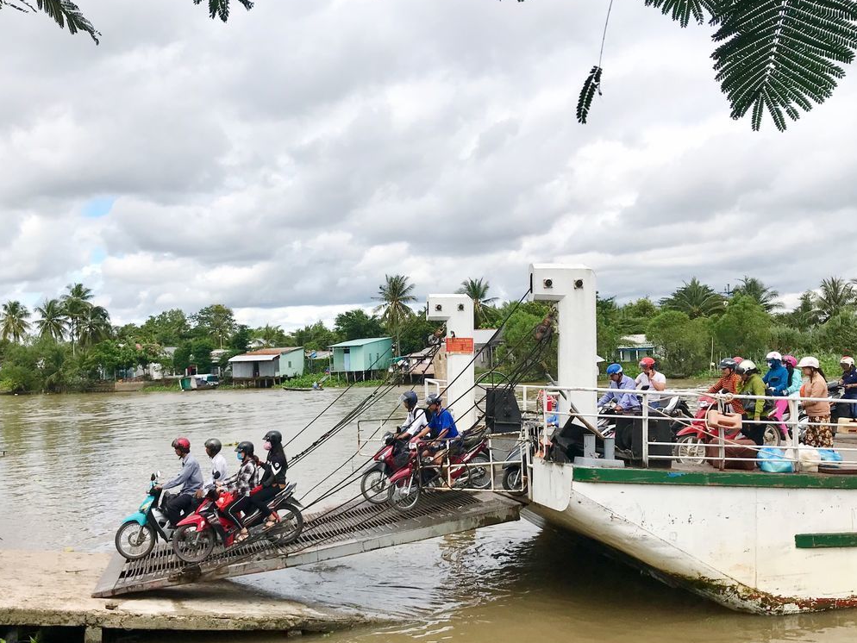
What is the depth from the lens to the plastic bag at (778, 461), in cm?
775.8
